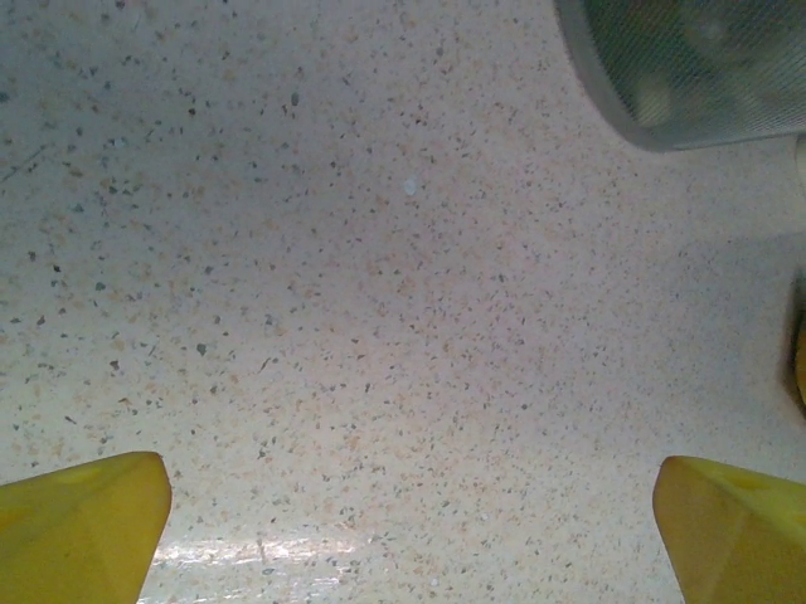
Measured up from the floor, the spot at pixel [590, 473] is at 0.000 m.
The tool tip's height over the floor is 0.111 m.
